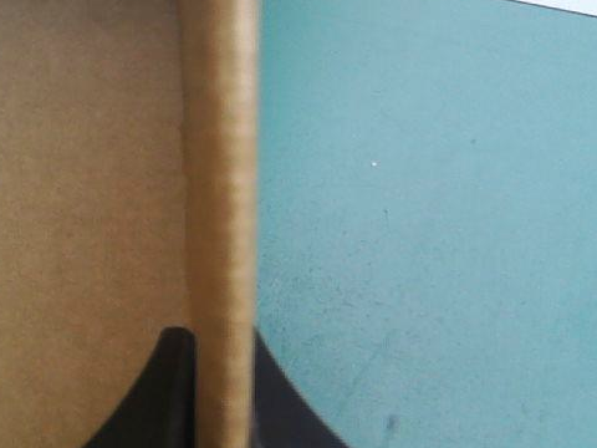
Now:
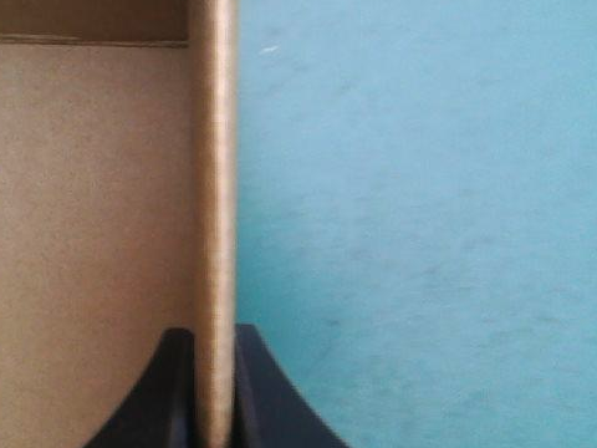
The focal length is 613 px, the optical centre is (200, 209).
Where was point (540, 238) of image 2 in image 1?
[344, 267]
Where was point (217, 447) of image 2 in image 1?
moved
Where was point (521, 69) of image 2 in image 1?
[337, 198]
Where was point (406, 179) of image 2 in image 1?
[286, 239]
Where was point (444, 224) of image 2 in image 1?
[301, 258]
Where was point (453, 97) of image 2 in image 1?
[307, 207]
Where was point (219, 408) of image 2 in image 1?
moved
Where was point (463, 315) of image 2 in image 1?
[308, 298]
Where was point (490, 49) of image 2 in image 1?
[324, 189]
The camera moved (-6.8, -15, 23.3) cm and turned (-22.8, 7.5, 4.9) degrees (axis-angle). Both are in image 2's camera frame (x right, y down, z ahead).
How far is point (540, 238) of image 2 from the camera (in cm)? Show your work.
In image 1: (344, 267)
Lens distortion: small
Without the rotation = (344, 267) rotated by (22.8, -7.5, -4.9) degrees = (259, 9)
Shift in x = 259 - 540 = -281 px
Pixels from centre = 259 - 200 = 59 px
Depth = (focal length × move right - pixels from centre × move ahead) / shift = (613 × (-6.8) - 59 × 23.3) / (-281) = (-4168.4 - 1374.7) / (-281) = -5543.1 / (-281) = 19.7 cm
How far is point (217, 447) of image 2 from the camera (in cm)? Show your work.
In image 1: it moved, so can't triangulate
Estimated depth ≈ 9.3 cm
